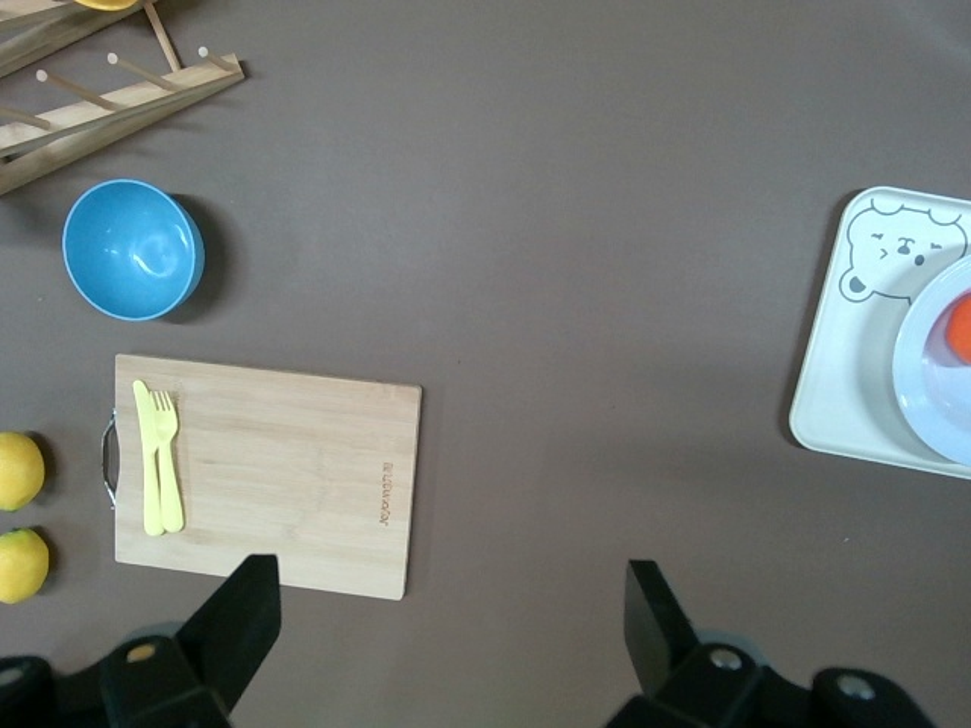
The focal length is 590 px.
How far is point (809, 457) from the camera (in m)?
0.612
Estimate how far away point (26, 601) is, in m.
0.681
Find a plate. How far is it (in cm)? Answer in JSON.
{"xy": [926, 364], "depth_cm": 59.0}
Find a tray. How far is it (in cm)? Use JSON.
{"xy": [850, 379], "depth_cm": 59.6}
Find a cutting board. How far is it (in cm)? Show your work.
Position in the image: (273, 470)
Opposite edges: (110, 460), (413, 494)
Size in pixels = sqrt((413 - 110)^2 + (494 - 460)^2) = 305 px
True size: about 34.3 cm
Depth = focal length * true size / size in pixels = 590 * 34.3 / 305 = 66.4 cm
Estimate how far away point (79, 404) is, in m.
0.644
